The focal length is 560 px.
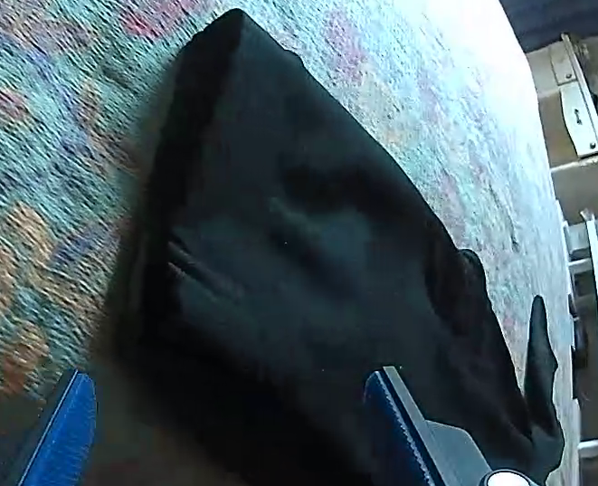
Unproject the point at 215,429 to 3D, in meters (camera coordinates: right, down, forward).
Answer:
(-0.024, 0.056, 0.161)

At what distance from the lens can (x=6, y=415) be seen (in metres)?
0.124

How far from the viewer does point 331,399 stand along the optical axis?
7.05 inches

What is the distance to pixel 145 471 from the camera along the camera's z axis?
0.156m

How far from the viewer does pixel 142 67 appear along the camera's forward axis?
18.3cm

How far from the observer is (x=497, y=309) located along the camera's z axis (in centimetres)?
56.4

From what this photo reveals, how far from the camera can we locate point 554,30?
9.348ft

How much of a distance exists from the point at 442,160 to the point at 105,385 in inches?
15.76

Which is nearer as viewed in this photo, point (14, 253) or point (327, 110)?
point (14, 253)

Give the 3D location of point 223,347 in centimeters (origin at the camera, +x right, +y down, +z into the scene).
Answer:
(-2.0, 2.8, 14.8)

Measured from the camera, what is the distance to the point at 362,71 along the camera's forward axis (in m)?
0.370

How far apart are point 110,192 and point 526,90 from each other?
4.872 ft

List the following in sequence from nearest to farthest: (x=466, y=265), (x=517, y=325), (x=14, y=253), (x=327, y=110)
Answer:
(x=14, y=253) < (x=327, y=110) < (x=466, y=265) < (x=517, y=325)

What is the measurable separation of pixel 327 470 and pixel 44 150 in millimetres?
134

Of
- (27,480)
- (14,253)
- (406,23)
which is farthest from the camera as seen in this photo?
(406,23)

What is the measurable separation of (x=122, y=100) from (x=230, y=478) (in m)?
0.131

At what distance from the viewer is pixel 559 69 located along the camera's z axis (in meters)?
2.720

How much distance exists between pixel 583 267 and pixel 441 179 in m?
2.019

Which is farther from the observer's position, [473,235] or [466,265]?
[473,235]

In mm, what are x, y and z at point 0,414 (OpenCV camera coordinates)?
(-75, 45, 123)

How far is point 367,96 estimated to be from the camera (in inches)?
14.42

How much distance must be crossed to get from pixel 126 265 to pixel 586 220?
249.4cm

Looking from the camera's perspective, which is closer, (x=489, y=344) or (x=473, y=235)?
(x=489, y=344)
